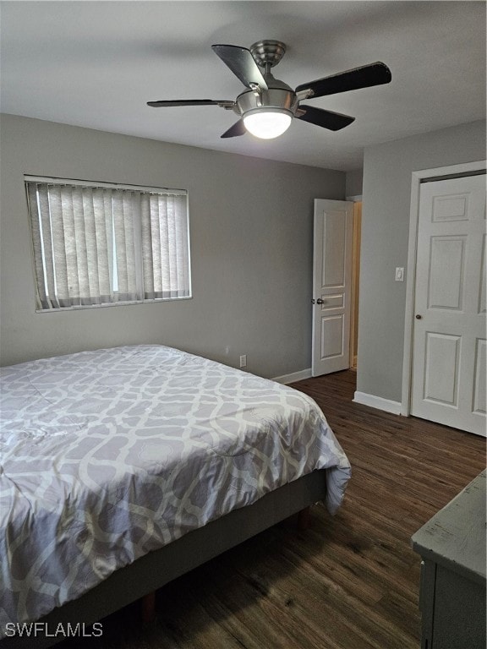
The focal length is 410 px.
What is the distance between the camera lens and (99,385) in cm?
230

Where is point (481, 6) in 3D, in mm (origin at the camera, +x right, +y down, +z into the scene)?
(927, -1240, 1606)

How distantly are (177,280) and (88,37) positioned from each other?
2063 millimetres

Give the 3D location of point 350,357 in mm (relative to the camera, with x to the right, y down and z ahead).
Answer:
(1359, 424, 5238)

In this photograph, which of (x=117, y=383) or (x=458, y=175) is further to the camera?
(x=458, y=175)

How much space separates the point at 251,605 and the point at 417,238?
2.93 meters

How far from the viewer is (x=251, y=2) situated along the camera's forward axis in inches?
60.9

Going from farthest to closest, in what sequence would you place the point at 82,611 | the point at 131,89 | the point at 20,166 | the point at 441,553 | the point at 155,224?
1. the point at 155,224
2. the point at 20,166
3. the point at 131,89
4. the point at 82,611
5. the point at 441,553

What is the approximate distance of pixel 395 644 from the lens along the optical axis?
1531mm

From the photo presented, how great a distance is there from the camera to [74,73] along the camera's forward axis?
2121mm

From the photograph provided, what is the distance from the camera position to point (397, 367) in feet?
12.1

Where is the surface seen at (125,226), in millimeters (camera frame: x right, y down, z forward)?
(-939, -784, 3283)

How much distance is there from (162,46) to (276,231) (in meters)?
2.54

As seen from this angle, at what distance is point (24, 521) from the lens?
48.3 inches

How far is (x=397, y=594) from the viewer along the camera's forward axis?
176 centimetres

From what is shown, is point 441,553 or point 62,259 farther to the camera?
point 62,259

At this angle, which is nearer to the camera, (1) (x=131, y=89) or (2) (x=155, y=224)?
(1) (x=131, y=89)

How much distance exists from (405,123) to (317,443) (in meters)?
2.46

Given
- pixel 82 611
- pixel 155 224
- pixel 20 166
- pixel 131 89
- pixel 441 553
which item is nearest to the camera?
pixel 441 553

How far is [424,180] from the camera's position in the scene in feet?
11.0

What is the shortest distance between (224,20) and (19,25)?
0.83 m

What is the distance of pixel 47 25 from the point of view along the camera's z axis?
168 cm

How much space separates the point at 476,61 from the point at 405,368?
7.62ft
